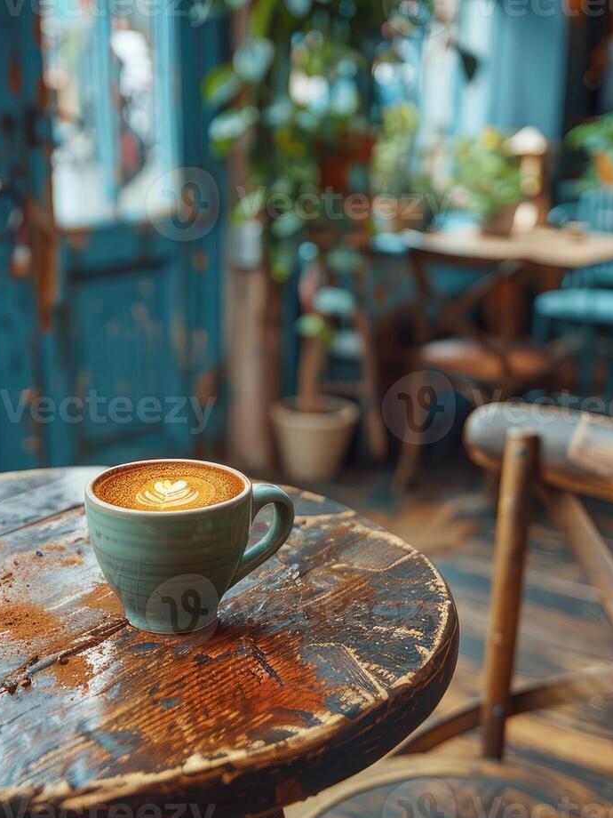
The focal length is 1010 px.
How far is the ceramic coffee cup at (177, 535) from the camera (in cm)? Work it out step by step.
Edges: (86, 517), (295, 517)
Real span: about 16.7 cm
Span in pixels = 295 - 86 = 209 px
Depth = focal length * real span / span in pixels = 1010 * 16.7 / 209 = 80.7 cm
